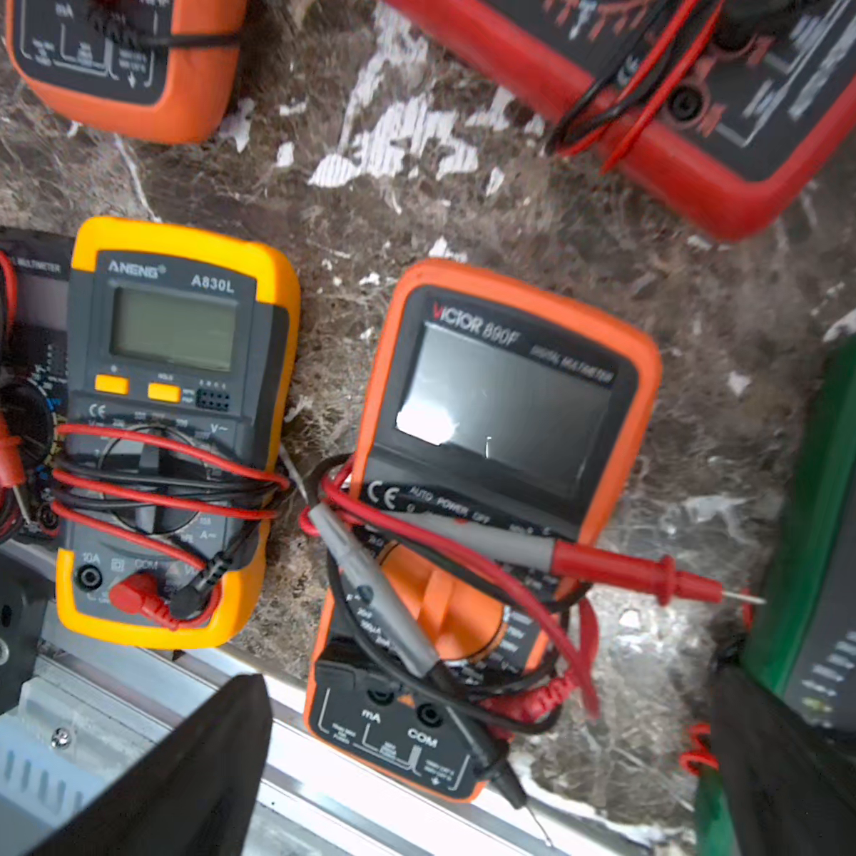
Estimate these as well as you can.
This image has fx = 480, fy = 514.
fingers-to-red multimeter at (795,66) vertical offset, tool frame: up: 111 millimeters
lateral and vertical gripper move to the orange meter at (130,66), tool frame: left: 121 millimeters, up: 117 millimeters
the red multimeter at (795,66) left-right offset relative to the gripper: right: 80 millimeters
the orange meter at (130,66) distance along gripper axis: 129 millimeters
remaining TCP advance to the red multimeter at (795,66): 90 millimeters
